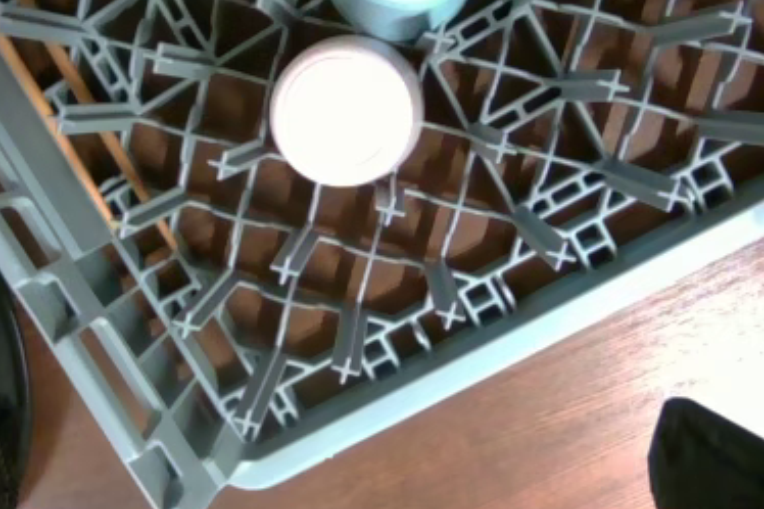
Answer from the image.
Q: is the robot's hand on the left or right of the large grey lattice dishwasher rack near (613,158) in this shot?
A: left
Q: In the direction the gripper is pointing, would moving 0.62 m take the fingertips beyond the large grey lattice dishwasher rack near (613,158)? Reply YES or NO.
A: YES
